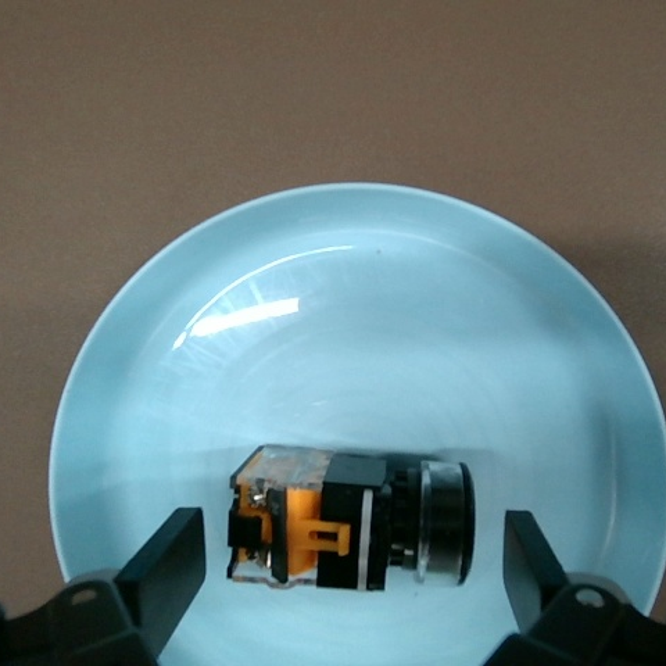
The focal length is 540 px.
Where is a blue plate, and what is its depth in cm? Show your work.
Position in the image: (380, 318)
Endpoints: (56, 425), (663, 425)
Span in pixels = 663 - 56 = 607 px
Real span ≈ 17.9 cm
Depth = focal length · real span / span in pixels = 540 · 17.9 / 607 = 15.9 cm
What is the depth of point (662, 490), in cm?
15.6
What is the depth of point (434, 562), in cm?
14.7
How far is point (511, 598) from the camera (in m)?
0.142
